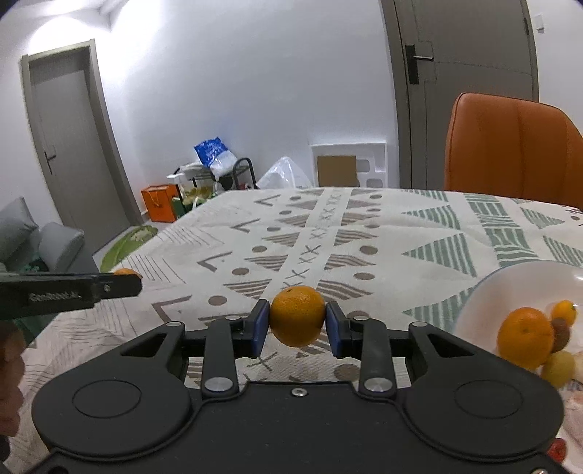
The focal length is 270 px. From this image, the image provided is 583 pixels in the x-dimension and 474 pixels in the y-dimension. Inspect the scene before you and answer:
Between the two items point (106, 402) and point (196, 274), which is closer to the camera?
point (106, 402)

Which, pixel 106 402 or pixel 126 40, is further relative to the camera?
pixel 126 40

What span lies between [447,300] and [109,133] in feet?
9.281

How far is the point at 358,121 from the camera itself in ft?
4.783

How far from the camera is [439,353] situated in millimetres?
74

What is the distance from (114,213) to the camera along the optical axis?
2.301 metres

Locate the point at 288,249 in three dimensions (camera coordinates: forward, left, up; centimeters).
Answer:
(30.6, 1.2, -1.0)

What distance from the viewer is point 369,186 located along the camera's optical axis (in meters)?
1.603

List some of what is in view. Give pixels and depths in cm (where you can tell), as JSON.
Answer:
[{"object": "white bowl", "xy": [510, 288], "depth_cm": 15.5}, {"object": "yellow fruit", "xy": [558, 367]}]

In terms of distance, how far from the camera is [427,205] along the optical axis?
34.4 centimetres

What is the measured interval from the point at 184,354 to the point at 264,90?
1.783 metres

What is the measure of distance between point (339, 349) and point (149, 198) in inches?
105.52

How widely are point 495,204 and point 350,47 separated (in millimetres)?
1374

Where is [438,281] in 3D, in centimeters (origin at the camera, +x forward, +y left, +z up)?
(21.8, -12.3, -3.6)

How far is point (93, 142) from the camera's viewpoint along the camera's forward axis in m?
1.949

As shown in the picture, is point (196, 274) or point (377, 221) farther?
point (377, 221)

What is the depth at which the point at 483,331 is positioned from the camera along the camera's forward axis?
14.1cm

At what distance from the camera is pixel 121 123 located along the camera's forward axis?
2.062 metres
